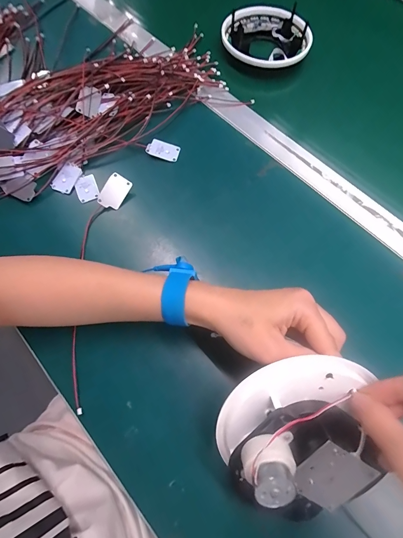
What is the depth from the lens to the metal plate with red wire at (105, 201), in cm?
29.7
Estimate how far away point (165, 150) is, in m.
0.36
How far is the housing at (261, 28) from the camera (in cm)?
43.7
